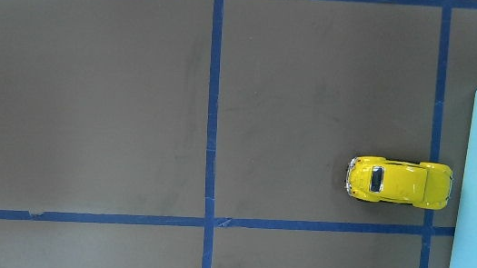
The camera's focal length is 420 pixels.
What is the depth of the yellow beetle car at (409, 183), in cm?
42.0
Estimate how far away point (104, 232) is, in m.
0.450
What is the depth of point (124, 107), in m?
0.436
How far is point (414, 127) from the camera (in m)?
0.448
